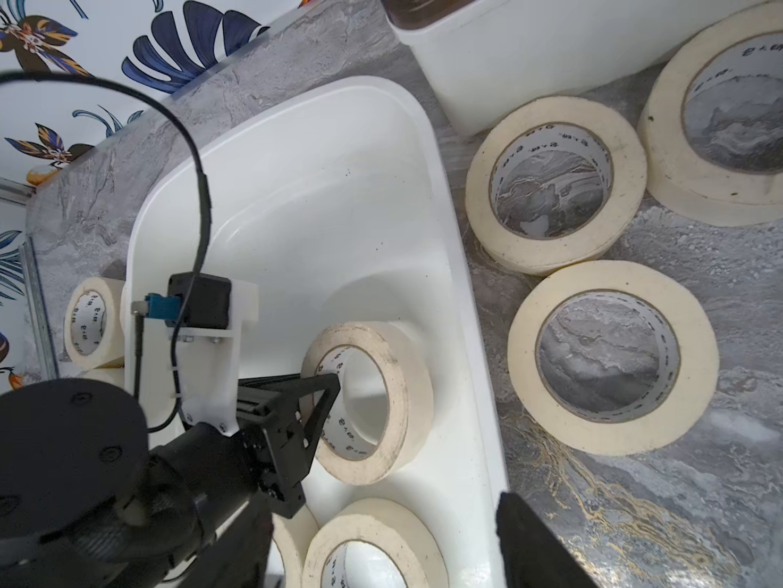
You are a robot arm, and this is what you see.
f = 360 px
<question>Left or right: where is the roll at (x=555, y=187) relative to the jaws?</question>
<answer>right</answer>
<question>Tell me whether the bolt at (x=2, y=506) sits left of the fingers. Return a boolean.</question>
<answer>True</answer>
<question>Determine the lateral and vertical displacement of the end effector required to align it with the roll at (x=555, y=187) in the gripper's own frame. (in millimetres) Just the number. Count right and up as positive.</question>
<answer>(132, 44)</answer>
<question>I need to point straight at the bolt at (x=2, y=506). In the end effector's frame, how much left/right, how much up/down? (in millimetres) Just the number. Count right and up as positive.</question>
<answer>(-135, -24)</answer>
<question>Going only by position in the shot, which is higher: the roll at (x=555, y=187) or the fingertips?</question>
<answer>The roll at (x=555, y=187)</answer>
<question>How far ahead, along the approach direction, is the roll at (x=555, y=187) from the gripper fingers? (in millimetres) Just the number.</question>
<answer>236</answer>
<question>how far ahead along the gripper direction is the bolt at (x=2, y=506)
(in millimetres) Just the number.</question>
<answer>19</answer>
